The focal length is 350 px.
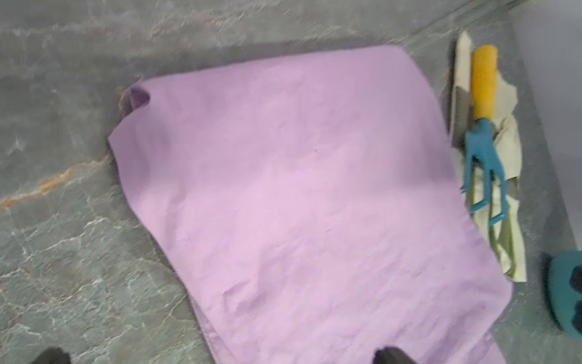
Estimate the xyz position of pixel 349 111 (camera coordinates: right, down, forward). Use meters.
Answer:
(0.042, -0.051, 0.282)

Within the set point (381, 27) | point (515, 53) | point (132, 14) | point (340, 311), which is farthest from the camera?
point (515, 53)

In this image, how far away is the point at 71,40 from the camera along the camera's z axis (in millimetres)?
187

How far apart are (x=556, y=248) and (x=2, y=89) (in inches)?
25.75

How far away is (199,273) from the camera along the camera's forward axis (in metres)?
0.194

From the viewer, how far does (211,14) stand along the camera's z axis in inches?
10.12

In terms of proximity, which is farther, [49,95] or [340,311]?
[340,311]

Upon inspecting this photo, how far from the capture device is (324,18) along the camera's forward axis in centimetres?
34.0

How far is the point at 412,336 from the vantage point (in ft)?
0.940

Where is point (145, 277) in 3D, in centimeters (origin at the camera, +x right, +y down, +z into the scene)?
(-8.6, 5.3, 19.5)

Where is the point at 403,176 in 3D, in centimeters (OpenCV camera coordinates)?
(8.7, -0.5, 31.3)

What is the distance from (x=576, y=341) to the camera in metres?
0.543

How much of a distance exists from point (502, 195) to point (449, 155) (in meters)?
0.115

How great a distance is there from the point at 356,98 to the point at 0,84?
0.244 m

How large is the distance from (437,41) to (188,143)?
0.383 m

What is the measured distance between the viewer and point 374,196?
0.951 ft

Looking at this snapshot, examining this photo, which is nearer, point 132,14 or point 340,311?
point 132,14

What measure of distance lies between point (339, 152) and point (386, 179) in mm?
53

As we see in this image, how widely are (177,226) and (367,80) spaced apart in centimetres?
19.9

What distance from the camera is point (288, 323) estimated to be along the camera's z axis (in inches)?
8.88

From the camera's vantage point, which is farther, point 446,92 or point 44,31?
point 446,92

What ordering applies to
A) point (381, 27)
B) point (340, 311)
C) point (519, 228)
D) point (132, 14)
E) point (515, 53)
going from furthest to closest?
1. point (515, 53)
2. point (519, 228)
3. point (381, 27)
4. point (340, 311)
5. point (132, 14)

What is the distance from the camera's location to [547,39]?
59.8 centimetres
